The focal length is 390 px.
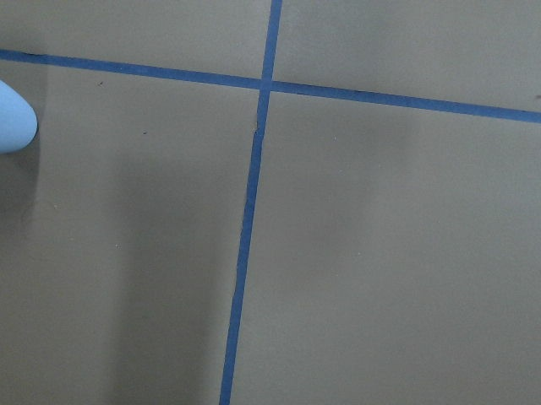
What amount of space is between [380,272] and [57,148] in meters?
0.34

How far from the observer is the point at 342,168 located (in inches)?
14.80

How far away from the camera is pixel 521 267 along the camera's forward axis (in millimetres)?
373

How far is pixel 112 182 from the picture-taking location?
379mm

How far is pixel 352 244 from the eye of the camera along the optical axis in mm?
375

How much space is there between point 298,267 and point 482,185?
0.631 ft

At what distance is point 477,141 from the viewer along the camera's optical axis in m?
0.37

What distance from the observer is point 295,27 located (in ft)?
1.24

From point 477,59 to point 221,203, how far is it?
28.2 centimetres

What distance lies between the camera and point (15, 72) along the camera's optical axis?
0.38 m

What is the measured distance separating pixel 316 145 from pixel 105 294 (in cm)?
25.1

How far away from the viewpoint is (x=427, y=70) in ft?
1.23

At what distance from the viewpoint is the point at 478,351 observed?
0.37 m

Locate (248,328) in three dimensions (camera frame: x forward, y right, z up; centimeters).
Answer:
(37.6, -2.3, -12.3)

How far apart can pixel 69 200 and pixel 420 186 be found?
0.34m

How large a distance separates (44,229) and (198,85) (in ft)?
0.67

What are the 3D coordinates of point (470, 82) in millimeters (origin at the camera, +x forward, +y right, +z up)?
(375, 191, 114)

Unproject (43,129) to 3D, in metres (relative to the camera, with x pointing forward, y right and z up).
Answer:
(0.380, -0.222, 0.070)
